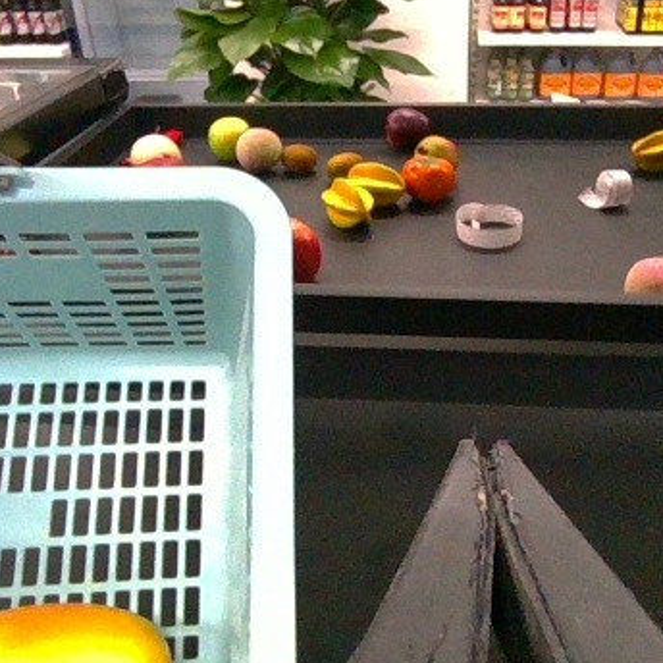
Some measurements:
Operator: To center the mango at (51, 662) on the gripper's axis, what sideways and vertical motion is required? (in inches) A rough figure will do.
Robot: 7 inches to the left, 12 inches down
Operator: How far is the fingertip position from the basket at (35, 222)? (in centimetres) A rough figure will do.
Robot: 32 centimetres
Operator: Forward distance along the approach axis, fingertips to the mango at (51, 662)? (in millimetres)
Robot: 165 millimetres
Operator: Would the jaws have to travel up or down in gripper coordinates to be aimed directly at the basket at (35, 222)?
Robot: down
